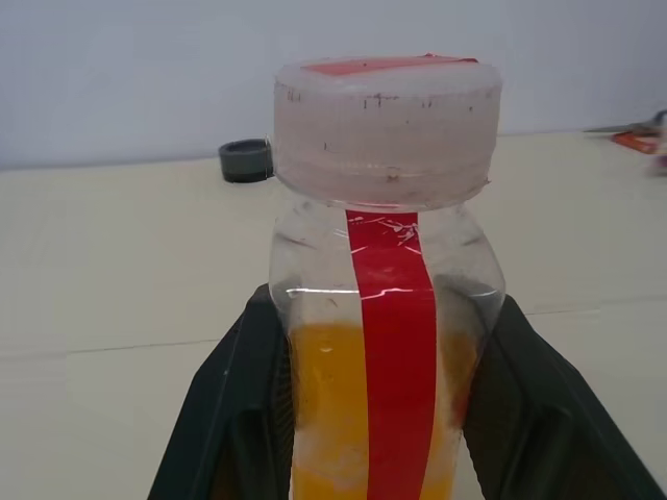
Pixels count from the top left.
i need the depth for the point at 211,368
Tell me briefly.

Roughly 6.5cm.

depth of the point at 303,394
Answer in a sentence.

The depth is 7.0cm.

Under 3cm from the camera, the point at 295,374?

No

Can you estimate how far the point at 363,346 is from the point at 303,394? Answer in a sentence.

I'd say 1.6cm.

